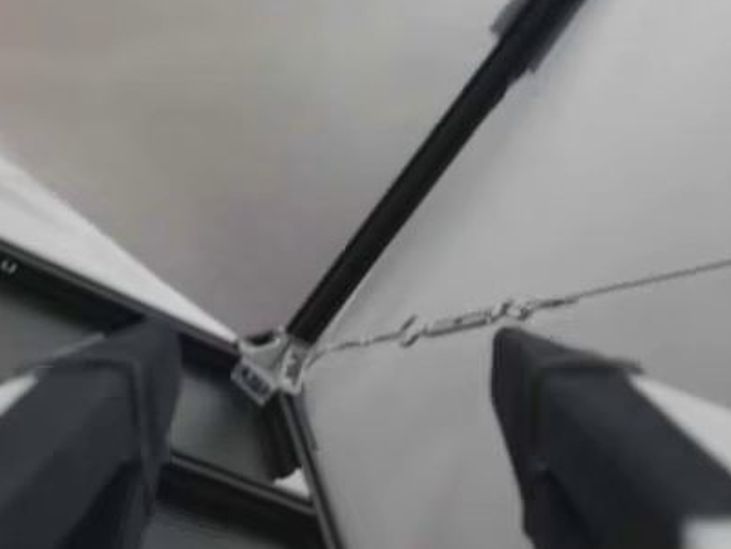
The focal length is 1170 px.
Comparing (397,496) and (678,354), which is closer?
(678,354)

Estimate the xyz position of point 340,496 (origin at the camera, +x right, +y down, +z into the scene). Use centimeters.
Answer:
(-1.7, 15.4, 79.8)

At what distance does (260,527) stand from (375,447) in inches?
3.84

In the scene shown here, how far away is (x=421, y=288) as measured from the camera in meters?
0.827

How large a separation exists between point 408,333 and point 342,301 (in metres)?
0.097

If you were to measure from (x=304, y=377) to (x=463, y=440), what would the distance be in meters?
0.209

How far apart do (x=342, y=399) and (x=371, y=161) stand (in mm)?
181

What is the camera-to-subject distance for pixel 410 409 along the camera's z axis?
0.778 metres

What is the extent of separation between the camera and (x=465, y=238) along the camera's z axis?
2.658 ft

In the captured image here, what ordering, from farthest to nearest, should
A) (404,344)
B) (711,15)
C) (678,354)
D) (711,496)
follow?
(404,344)
(711,15)
(678,354)
(711,496)

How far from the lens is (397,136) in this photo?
879mm

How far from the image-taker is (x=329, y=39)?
0.873m

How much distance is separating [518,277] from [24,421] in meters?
0.674

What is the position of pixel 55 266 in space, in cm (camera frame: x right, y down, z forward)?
(-21.8, -0.6, 82.0)

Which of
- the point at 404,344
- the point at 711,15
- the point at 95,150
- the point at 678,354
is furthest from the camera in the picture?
the point at 95,150

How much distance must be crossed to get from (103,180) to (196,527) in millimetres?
333

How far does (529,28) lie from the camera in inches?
32.66

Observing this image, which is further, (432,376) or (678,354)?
(432,376)

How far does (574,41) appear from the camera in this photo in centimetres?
80.8

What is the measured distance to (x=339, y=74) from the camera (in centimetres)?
87.8

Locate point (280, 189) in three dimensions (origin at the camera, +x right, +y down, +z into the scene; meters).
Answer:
(-0.066, -0.065, 0.904)

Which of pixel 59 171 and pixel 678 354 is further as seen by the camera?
pixel 59 171

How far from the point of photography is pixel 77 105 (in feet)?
2.985
